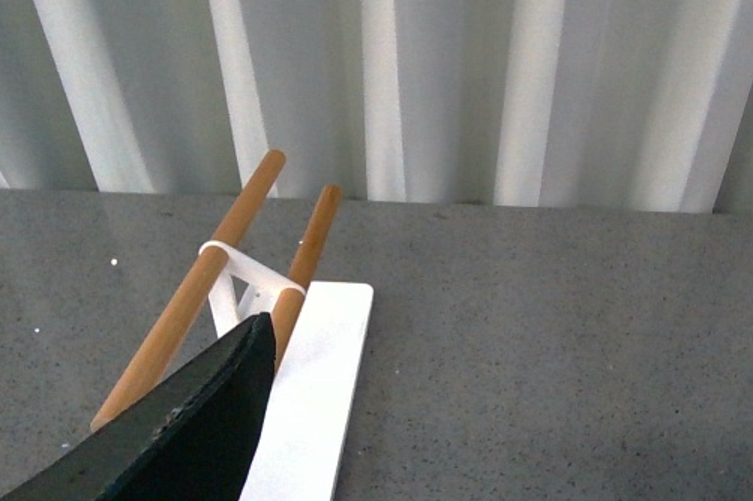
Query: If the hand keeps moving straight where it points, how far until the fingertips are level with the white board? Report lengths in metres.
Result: 0.190
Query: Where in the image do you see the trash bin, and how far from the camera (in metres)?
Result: No trash bin in this image
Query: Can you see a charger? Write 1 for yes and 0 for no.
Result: 0
